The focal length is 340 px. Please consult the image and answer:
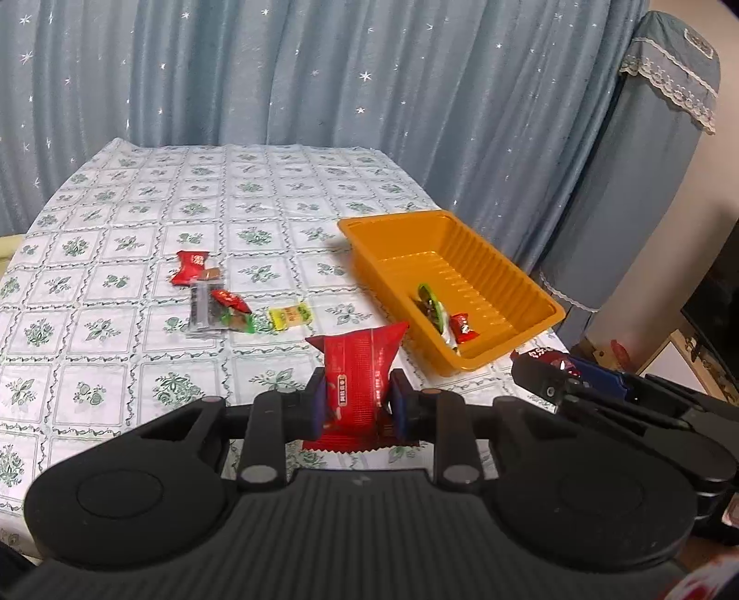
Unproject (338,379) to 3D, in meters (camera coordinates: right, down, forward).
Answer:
(-0.009, 0.036, 0.141)

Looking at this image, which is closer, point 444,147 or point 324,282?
point 324,282

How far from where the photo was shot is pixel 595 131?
40.95 inches

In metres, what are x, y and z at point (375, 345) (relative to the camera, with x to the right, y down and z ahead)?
(0.006, 0.023, 0.148)

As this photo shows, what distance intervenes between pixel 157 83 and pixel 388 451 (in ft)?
3.116

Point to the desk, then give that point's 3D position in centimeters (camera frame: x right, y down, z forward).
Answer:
(139, 208), at (-38.1, -14.4, 49.4)

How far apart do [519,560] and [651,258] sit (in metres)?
1.717

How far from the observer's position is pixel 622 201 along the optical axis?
98.9 cm

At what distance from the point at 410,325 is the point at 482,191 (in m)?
1.129

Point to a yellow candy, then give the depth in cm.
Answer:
[289,315], 39.1 cm

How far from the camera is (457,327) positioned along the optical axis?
1.401ft

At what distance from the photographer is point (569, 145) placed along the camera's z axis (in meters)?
1.142

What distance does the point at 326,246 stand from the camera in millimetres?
528

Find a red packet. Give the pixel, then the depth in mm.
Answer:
(356, 383), 139 mm

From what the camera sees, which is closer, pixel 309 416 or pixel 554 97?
pixel 309 416

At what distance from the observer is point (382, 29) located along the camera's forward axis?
0.726 meters

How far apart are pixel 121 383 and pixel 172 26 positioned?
83.1cm

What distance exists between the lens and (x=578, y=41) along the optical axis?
0.851 meters

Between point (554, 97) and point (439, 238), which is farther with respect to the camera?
point (554, 97)

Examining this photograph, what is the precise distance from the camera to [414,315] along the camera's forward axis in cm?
35.5
